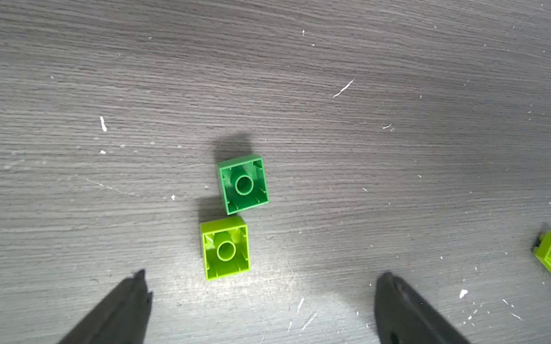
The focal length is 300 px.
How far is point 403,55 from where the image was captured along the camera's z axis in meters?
0.268

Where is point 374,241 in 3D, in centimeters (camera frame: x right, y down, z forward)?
(8.8, 5.6, 28.9)

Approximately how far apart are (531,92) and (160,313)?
1.360 ft

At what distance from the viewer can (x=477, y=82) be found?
0.999ft

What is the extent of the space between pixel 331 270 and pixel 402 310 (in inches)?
7.85

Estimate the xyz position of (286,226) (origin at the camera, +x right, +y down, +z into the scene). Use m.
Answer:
(0.008, 0.040, 0.254)

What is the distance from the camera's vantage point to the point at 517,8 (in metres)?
0.310

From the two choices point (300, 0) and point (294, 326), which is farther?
point (294, 326)

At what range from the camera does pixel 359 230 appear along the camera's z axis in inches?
11.06

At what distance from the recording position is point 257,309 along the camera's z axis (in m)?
0.257

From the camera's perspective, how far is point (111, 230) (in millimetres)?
206

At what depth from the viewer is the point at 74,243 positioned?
19.9 centimetres

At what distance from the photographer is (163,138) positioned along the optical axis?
0.207m

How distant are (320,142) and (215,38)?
4.56 inches

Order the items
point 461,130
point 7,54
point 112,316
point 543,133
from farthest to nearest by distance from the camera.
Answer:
point 543,133
point 461,130
point 7,54
point 112,316

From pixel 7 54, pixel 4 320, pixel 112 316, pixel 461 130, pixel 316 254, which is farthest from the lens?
pixel 461 130

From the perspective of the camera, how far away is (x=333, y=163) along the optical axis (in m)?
0.261

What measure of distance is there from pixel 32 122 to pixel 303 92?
191 millimetres

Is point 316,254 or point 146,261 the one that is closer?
point 146,261

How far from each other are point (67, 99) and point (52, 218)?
7.4cm

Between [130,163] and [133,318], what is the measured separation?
13.3 centimetres

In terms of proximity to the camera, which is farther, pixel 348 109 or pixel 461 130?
pixel 461 130

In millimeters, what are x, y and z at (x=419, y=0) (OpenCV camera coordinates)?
(132, -148, 265)
